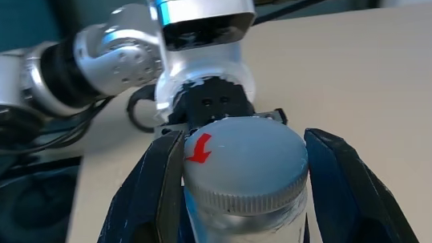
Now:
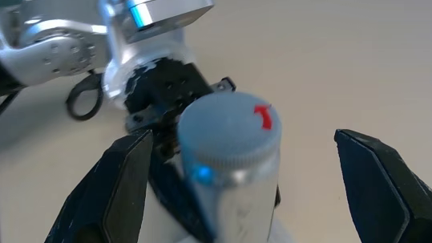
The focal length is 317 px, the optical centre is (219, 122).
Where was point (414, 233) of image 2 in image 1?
on the gripper
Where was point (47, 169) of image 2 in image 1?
[113, 172]
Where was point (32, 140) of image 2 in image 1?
[107, 143]
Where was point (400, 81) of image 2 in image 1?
out of view
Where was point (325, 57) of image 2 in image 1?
[420, 102]
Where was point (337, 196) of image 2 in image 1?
out of view
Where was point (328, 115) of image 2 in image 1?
[412, 167]
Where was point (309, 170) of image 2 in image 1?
hidden
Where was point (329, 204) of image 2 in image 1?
out of view
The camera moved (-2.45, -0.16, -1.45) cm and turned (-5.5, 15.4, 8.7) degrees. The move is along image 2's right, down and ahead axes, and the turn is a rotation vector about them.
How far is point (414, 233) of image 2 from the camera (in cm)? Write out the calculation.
In image 1: it moves with the camera, so can't triangulate
Estimated depth: about 7.6 cm
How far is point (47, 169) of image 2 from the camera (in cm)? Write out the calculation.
In image 1: (113, 172)
Lens distortion: small
With the camera's turn undone = (113, 172) rotated by (5.5, -15.4, -8.7) degrees = (17, 170)
Parallax in x = 17 - 47 = -30 px
Pixels from centre = 17 - 219 = -202 px
Depth = (focal length * move right - pixels from centre * move ahead) / parallax = (317 * (-2.45) - (-202) * (-1.45)) / (-30) = (-776.65 - 292.9) / (-30) = -1069.55 / (-30) = 35.7 cm
